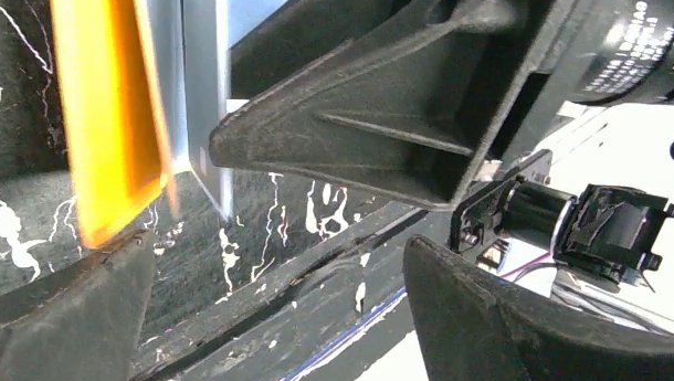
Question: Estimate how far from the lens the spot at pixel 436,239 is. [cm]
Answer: 45.1cm

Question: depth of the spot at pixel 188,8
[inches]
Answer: 6.5in

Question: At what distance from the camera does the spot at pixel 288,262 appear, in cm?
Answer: 30.6cm

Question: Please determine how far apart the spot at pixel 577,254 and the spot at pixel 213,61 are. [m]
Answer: 0.409m

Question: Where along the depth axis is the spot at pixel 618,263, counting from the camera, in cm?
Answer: 42.8cm

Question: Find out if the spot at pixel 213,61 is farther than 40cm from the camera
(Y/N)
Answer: N

